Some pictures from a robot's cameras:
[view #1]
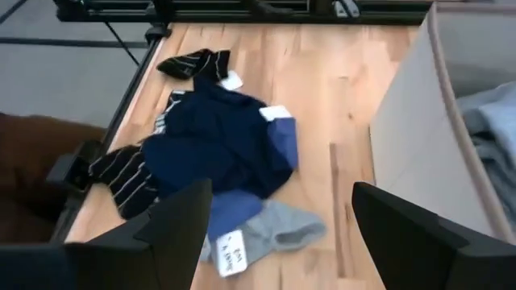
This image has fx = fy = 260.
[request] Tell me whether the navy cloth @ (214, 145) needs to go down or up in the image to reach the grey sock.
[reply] Down
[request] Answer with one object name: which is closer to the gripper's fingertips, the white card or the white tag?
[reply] The white tag
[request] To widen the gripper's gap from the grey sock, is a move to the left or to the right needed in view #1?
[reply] Left
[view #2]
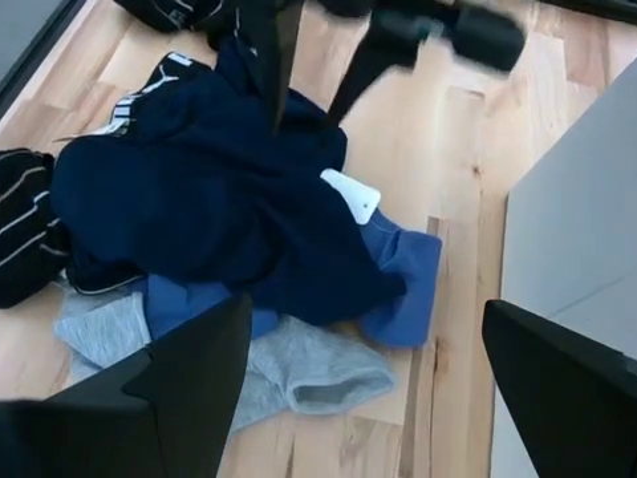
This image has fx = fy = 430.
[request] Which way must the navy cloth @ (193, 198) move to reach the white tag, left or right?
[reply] Right
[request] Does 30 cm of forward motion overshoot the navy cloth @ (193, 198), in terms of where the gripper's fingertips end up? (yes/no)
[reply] Yes
